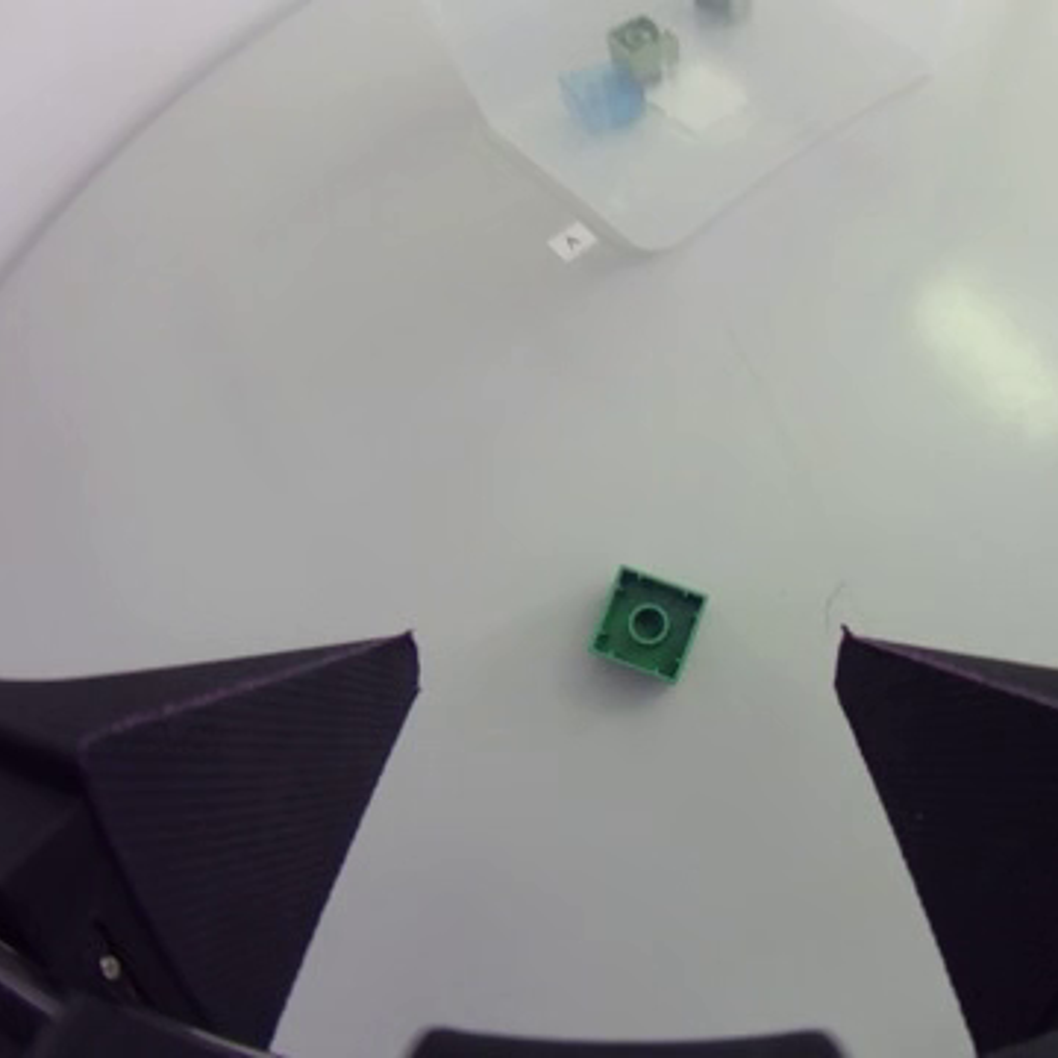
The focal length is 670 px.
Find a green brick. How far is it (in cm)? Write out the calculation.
Location: (648, 621)
Edge pixels: (606, 608), (691, 640)
Apparent size = √((691 − 606)² + (640 − 608)²) = 91 px
Actual size ≈ 3.1 cm
Depth = focal length × actual size ÷ apparent size = 670 × 3.1 ÷ 91 = 22.8 cm
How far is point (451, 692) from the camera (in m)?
0.237
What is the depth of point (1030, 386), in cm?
24.8
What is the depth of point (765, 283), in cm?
27.2
